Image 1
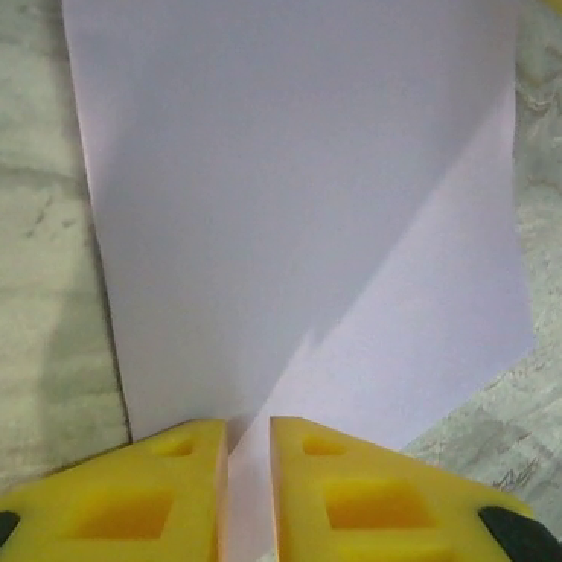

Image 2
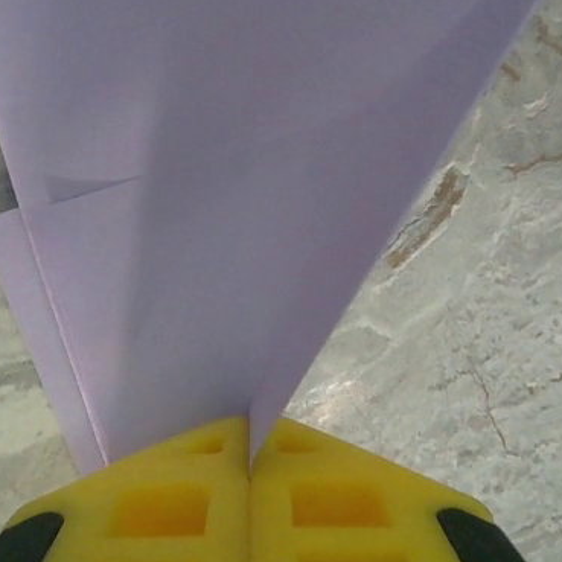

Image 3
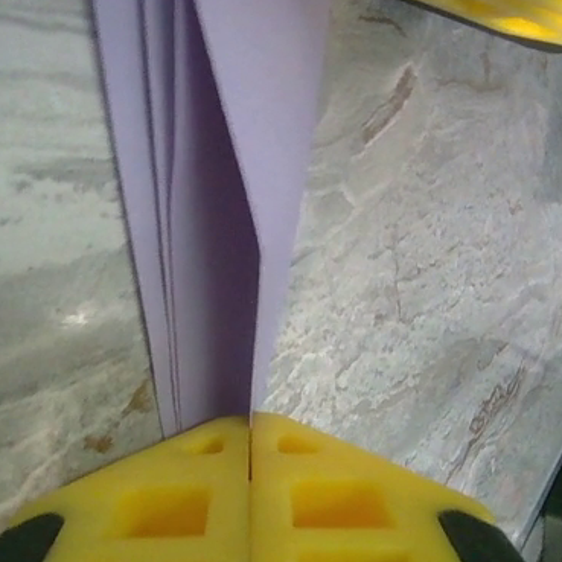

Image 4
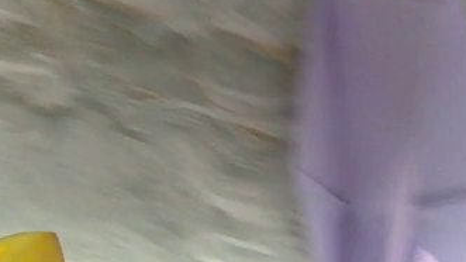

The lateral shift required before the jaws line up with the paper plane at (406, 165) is sixty-two millimetres to the right.
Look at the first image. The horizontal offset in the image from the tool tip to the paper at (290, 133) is six millimetres to the right.
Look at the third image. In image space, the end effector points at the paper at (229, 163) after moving up.
